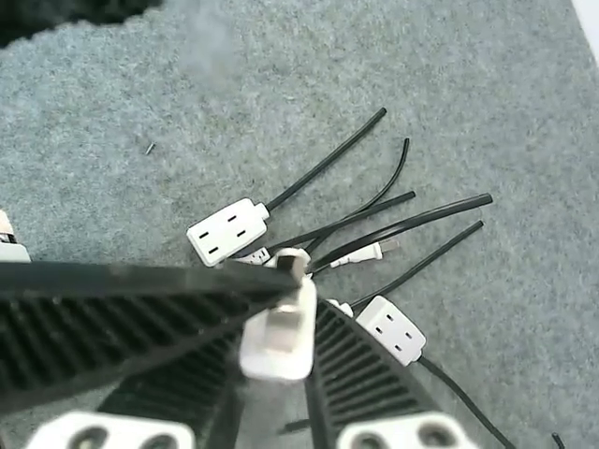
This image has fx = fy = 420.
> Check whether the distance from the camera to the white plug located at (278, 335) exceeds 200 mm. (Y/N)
N
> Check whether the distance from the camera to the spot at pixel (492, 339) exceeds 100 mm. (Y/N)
Y
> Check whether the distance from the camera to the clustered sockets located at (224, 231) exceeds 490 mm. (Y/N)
N
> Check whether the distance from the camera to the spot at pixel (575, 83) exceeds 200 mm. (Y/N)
Y
